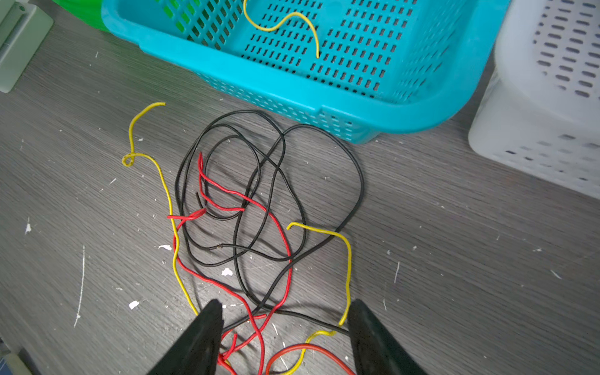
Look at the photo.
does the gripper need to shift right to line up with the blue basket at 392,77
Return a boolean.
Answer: True
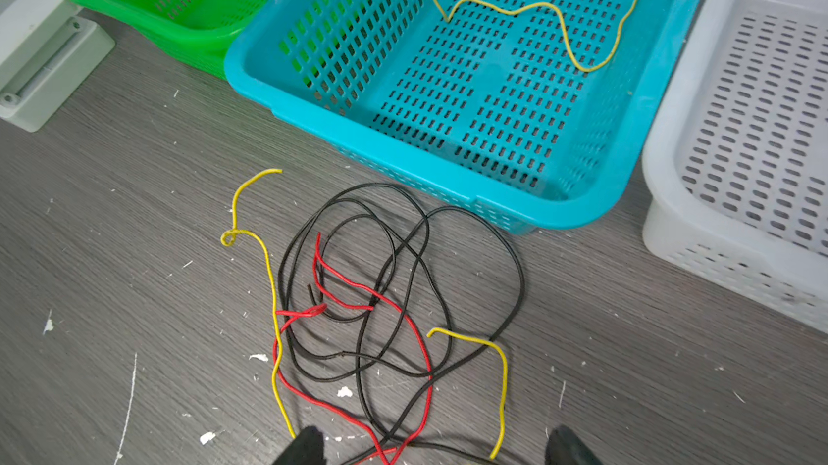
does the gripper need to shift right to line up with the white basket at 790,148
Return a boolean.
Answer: True
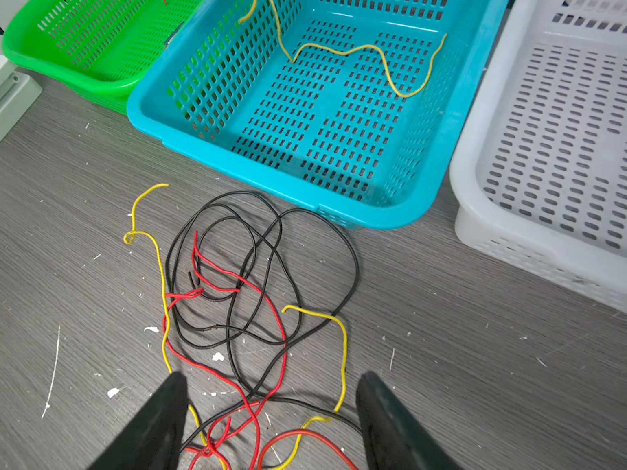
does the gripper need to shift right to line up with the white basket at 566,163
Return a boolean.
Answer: True
